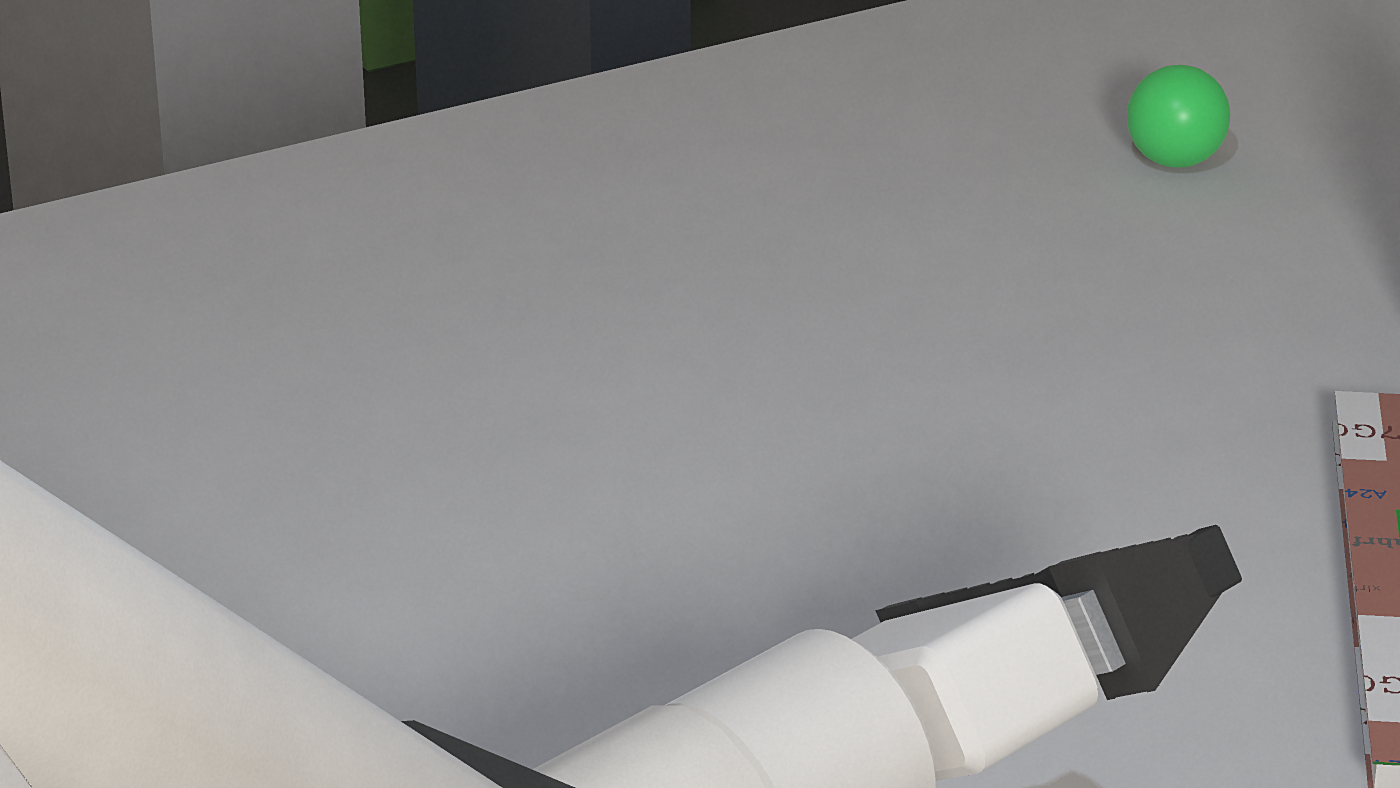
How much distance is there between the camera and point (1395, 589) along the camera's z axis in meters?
1.126

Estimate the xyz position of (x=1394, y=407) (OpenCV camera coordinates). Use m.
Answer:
(0.247, 0.005, 1.236)

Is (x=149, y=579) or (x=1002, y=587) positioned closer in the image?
(x=149, y=579)

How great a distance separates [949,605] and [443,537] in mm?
287

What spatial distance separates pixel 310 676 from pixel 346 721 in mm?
15

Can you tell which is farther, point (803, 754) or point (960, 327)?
point (960, 327)

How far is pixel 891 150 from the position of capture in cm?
146.9

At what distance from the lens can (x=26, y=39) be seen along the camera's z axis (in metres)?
2.958

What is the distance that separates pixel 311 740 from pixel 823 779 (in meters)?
0.224

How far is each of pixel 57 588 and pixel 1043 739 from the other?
1.774ft

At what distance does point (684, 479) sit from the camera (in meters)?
1.219

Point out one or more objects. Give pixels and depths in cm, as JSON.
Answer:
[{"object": "ball", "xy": [1178, 116], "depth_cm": 142.4}]

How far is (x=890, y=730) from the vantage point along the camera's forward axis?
885mm

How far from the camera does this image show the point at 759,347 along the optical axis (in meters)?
1.308

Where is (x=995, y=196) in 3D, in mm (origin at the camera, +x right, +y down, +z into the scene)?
(122, -81, 1427)

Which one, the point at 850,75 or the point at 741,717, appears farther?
the point at 850,75

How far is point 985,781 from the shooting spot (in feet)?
3.456

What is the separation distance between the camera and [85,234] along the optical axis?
139.9cm
